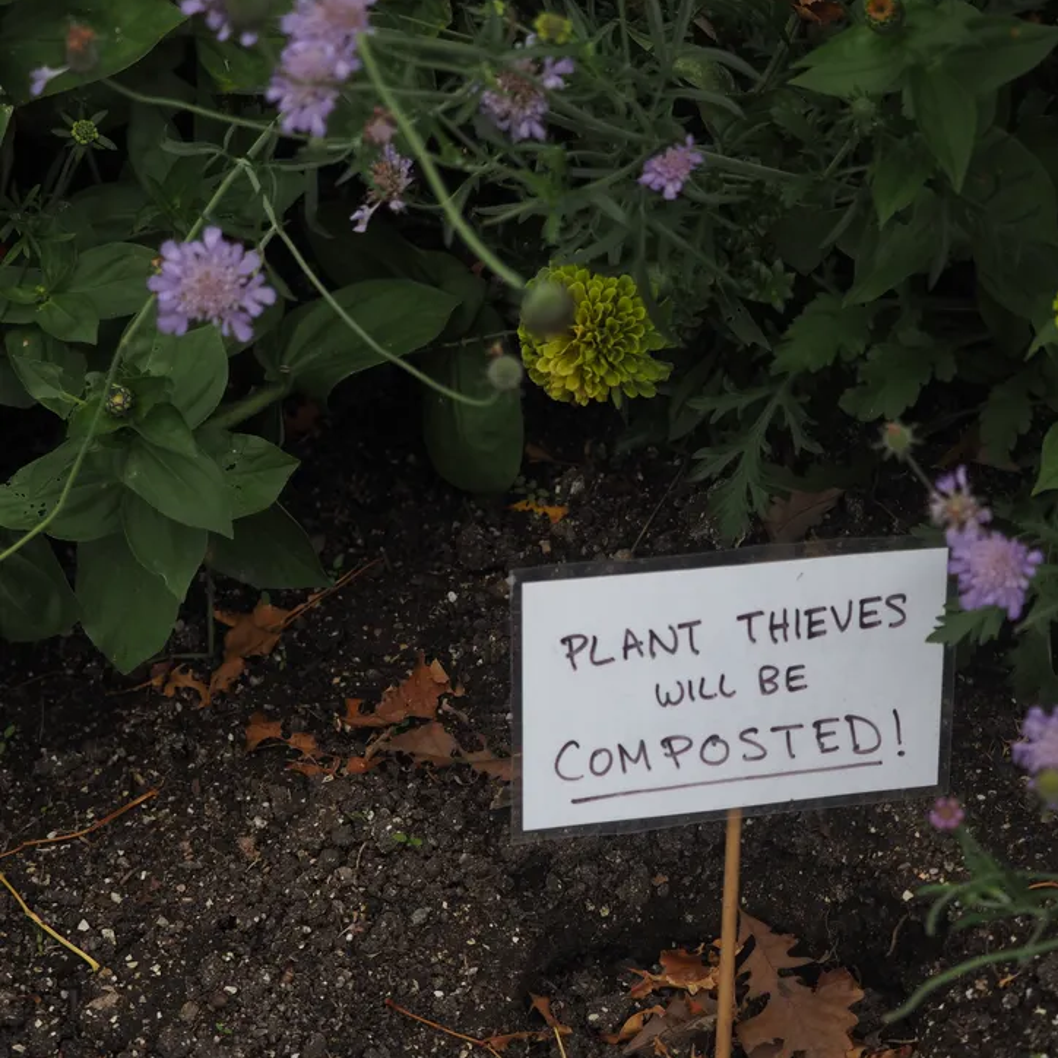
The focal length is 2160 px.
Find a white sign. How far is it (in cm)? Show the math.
Position in the image: (729, 687)
Edge pixels: (516, 715), (944, 658)
Size in pixels = √((944 − 516)² + (715 − 658)²) = 432 px
True size ≈ 20.1 cm
Distance = focal length × true size / size in pixels = 2160 × 20.1 / 432 = 100.5 cm
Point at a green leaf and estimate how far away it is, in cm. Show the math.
Position in the image: (374, 314)
Edge pixels: (281, 363), (449, 294)
Size in pixels = √((449 − 281)² + (363 − 294)²) = 182 px
True size ≈ 9.5 cm
Distance = focal length × true size / size in pixels = 2160 × 9.5 / 182 = 112.7 cm
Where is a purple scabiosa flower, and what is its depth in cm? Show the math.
Position in the image: (209, 287)
Edge pixels: (149, 279), (273, 294)
Size in pixels = √((273 − 149)² + (294 − 279)²) = 125 px
True size ≈ 5.2 cm
Distance = focal length × true size / size in pixels = 2160 × 5.2 / 125 = 89.9 cm
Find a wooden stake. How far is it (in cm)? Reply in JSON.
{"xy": [728, 943], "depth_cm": 102.3}
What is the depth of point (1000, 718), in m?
1.12
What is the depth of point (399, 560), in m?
1.20
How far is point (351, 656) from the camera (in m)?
1.17
